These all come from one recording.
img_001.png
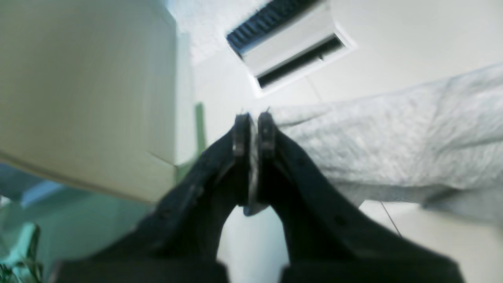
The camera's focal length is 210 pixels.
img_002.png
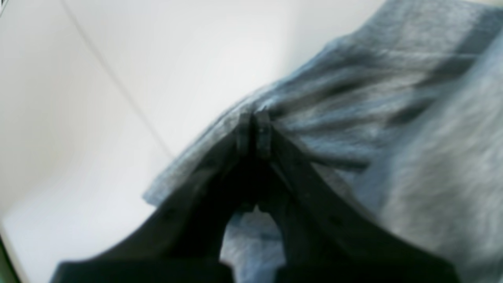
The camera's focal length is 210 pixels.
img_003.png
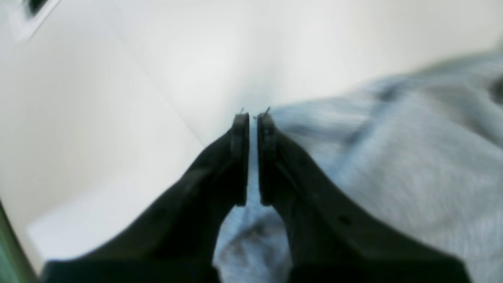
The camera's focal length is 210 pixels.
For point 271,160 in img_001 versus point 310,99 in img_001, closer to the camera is point 271,160 in img_001.
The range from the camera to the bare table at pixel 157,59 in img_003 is 22 cm.
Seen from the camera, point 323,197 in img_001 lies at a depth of 7 cm.
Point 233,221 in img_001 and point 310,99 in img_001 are 27 cm apart.
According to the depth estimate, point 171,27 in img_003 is 22 cm from the camera.
